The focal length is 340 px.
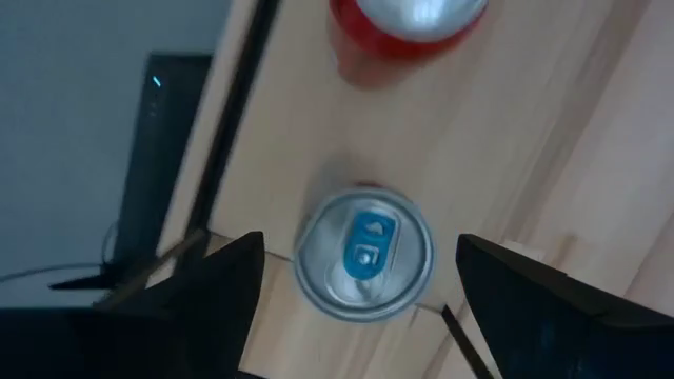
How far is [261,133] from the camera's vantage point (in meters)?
0.24

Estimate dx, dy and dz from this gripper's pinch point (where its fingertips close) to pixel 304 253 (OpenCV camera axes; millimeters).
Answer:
(-22, 2, 10)

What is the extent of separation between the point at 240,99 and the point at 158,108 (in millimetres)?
443

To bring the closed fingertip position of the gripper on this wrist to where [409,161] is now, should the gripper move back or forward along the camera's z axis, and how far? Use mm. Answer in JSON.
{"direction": "forward", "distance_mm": 141}

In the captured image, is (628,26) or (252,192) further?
(628,26)

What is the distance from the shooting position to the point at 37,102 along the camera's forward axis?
1080 millimetres

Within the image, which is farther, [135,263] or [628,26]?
[135,263]

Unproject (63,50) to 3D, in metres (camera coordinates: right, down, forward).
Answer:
(-0.862, -0.447, 1.054)

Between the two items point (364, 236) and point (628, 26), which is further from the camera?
point (628, 26)

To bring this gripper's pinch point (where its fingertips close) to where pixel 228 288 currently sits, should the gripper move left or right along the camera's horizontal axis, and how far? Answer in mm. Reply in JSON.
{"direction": "left", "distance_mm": 34}

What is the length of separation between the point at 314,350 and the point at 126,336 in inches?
12.42

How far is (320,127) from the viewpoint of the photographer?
9.59 inches

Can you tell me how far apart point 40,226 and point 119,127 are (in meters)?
0.45

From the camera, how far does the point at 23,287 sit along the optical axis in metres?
1.20

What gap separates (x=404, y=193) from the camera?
255mm

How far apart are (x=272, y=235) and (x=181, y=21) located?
3.497ft

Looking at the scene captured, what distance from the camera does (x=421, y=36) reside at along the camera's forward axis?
0.396 feet

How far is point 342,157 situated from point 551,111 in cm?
19.1

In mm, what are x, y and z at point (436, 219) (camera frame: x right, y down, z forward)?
(74, 20, 259)

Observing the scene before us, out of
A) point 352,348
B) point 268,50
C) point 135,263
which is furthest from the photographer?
point 135,263

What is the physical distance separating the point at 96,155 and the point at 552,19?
129.3cm

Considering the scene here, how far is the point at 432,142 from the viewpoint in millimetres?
249

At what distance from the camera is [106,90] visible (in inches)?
42.41

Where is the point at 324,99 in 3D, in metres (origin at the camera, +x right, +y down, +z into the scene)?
(-0.010, -0.066, 0.240)

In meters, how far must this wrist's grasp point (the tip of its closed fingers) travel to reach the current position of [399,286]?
0.03

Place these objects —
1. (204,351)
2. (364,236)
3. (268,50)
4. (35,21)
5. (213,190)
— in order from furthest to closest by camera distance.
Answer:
(35,21)
(213,190)
(268,50)
(364,236)
(204,351)

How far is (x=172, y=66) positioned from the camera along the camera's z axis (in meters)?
0.60
